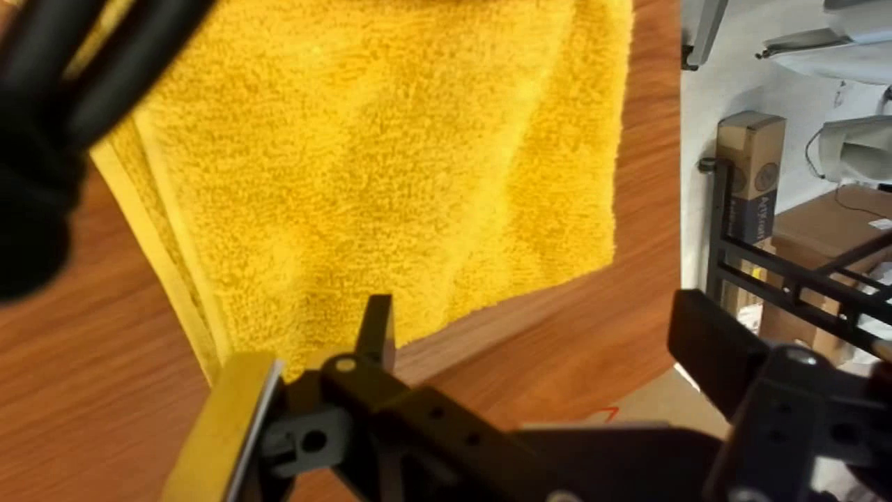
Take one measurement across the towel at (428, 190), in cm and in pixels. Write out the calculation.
Real span ≈ 18.8 cm
Endpoints: (111, 190), (614, 190)
Span in the image = 614 − 111 = 503 px
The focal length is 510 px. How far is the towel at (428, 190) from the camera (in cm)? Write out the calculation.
Depth = focal length × real span ÷ span in the image = 510 × 18.8 ÷ 503 = 19.1 cm
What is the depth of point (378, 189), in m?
0.185
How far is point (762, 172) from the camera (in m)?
1.238
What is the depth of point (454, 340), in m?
0.234
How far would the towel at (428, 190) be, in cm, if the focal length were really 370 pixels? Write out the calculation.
Depth = focal length × real span ÷ span in the image = 370 × 18.8 ÷ 503 = 13.8 cm
